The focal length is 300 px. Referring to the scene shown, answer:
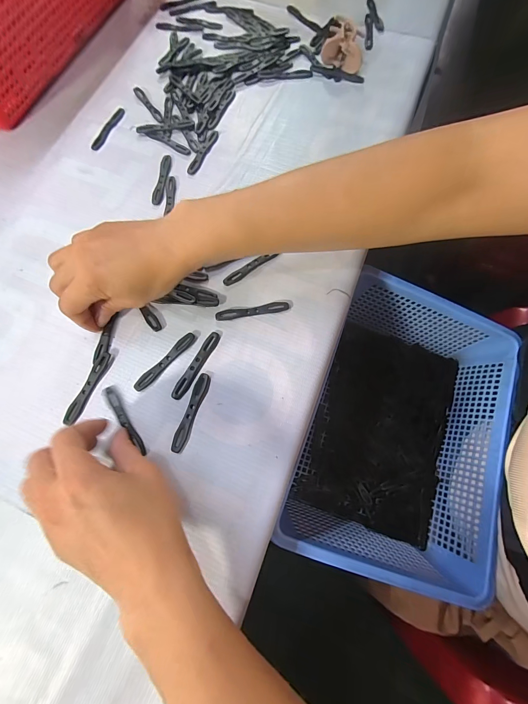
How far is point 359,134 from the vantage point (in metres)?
0.36

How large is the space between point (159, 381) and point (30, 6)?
444mm

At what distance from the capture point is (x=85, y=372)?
27.4 cm

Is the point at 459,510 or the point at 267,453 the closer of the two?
the point at 267,453

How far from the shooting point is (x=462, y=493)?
35.2 centimetres

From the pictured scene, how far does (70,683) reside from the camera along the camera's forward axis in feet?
0.68

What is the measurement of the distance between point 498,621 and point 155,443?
16.32 inches

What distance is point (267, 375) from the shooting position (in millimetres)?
271

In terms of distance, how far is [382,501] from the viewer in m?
0.37

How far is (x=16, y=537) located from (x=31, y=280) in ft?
0.76

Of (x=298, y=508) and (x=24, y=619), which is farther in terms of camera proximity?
(x=298, y=508)

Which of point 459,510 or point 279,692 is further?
point 459,510

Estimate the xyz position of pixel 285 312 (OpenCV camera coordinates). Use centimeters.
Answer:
(2.1, -3.8, 28.8)

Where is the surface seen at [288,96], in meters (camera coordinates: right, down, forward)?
(0.031, -0.319, 0.377)

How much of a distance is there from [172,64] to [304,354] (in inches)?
16.67

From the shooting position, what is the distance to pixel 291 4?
0.43 meters

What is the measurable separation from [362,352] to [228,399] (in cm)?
24.1

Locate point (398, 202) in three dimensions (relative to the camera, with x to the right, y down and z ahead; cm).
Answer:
(9.2, -10.3, 20.8)

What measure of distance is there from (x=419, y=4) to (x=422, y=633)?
871 mm

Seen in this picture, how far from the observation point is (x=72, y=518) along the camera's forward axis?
0.560 ft

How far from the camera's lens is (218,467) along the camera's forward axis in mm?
248

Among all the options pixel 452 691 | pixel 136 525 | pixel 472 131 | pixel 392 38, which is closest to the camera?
pixel 136 525

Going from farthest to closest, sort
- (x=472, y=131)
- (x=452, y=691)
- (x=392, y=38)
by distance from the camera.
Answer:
1. (x=392, y=38)
2. (x=452, y=691)
3. (x=472, y=131)
